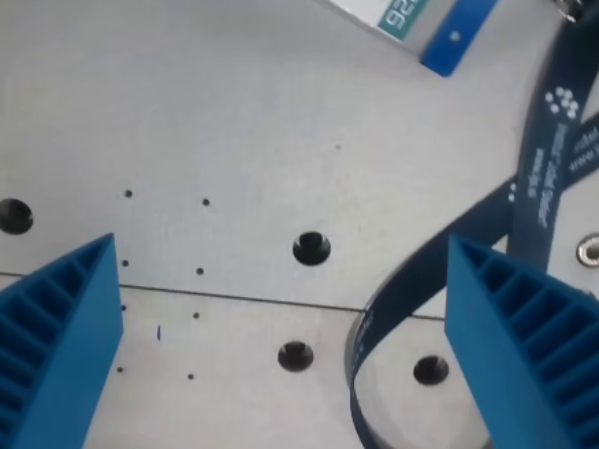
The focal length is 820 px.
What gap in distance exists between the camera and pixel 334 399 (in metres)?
0.429

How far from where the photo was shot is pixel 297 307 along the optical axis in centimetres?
40.7

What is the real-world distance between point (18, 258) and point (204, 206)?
0.306 ft

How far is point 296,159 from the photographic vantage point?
376 mm

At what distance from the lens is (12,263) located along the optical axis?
395 millimetres

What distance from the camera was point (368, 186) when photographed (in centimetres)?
38.2

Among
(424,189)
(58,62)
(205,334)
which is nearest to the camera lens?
(58,62)

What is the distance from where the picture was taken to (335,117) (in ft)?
1.209

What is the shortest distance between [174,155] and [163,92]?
0.095 feet

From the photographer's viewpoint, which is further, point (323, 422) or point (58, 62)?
point (323, 422)

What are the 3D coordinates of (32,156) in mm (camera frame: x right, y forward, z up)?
(-121, 374, 31)

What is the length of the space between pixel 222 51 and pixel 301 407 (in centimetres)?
18.9

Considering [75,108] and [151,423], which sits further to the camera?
[151,423]

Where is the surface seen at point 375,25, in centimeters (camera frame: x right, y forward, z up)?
(3.2, 35.3, 8.4)

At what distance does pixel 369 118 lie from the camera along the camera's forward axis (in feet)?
1.211

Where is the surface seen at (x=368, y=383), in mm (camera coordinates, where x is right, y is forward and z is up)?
(36, 424, -82)

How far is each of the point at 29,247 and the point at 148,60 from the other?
0.108 metres

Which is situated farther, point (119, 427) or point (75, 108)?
point (119, 427)

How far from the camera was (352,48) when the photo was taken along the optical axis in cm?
35.6

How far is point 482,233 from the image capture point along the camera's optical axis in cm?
39.0

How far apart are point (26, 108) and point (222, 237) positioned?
10.4cm

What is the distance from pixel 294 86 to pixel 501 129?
9.4 centimetres

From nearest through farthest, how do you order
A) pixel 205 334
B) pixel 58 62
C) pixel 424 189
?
pixel 58 62
pixel 424 189
pixel 205 334
